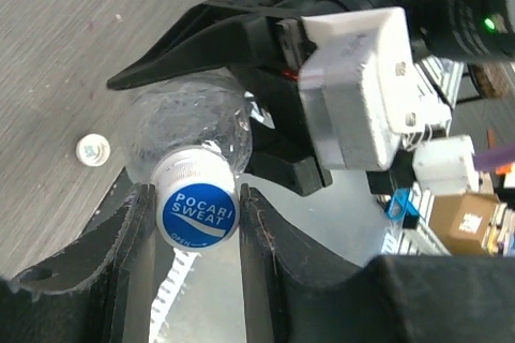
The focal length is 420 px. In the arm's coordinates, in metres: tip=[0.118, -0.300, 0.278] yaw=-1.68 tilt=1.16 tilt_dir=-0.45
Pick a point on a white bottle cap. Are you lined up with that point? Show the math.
White bottle cap: at (197, 217)
Spot straight below the gripper: (197, 189)
Gap right in the picture ≈ -0.007 m
Gap up in the picture ≈ -0.010 m
Picture right, in the arm's axes = (cos(yaw), sin(yaw)) = (cos(-1.68), sin(-1.68)) = (-0.109, -0.994)
Picture up, in the arm's axes = (-sin(yaw), cos(yaw)) = (0.994, -0.109)
Move = gap right × picture right + gap up × picture up = -0.007 × (-0.109, -0.994) + (-0.010) × (0.994, -0.109) = (-0.009, 0.008) m
Target = tip + move = (0.118, -0.300) + (-0.009, 0.008) = (0.109, -0.292) m
Length of the move = √((-0.009)² + 0.008²) = 0.012 m
Lined up (within 0.02 m)? 0.012 < 0.02, so yes
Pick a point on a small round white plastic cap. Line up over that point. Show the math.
Small round white plastic cap: at (92, 147)
Spot straight below the gripper: (197, 189)
Gap right in the picture ≈ 0.071 m, ignoring height (the point only appears left of the landing spot because of the viewpoint)
Gap up in the picture ≈ 0.050 m
Picture right, in the arm's axes = (cos(yaw), sin(yaw)) = (cos(-1.68), sin(-1.68)) = (-0.109, -0.994)
Picture up, in the arm's axes = (-sin(yaw), cos(yaw)) = (0.994, -0.109)
Move = gap right × picture right + gap up × picture up = 0.071 × (-0.109, -0.994) + 0.050 × (0.994, -0.109) = (0.042, -0.076) m
Target = tip + move = (0.118, -0.300) + (0.042, -0.076) = (0.160, -0.376) m
Length of the move = √(0.042² + (-0.076)²) = 0.087 m
Lined up already (within 0.02 m)? 0.087 ≥ 0.02, so no
